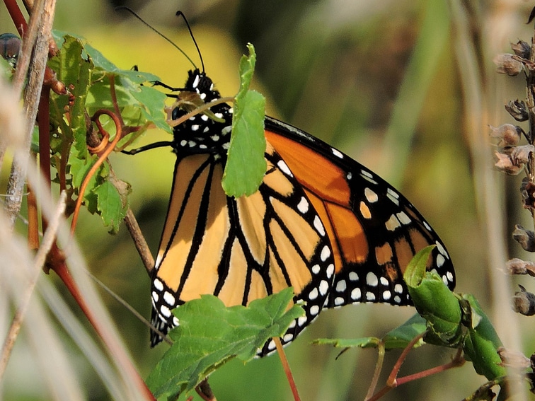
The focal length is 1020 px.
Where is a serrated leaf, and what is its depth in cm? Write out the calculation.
Position in the image: (217, 339)
Opposite edges: (146, 380), (292, 295)
Apparent size = sqrt((292 - 146)**2 + (380 - 295)**2) = 169 px
Physical size ~ 3.1 cm
Distance from the camera = focal length * physical size / apparent size = 1020 * 3.1 / 169 = 18.7 cm
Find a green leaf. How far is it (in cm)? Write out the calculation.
Position in the image: (83, 105)
Opposite edges: (93, 48), (106, 225)
Apparent size = sqrt((106 - 93)**2 + (225 - 48)**2) = 177 px
Physical size ~ 3.4 cm
Distance from the camera = focal length * physical size / apparent size = 1020 * 3.4 / 177 = 19.6 cm
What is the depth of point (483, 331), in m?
0.189
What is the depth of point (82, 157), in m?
0.192
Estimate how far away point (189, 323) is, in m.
0.192
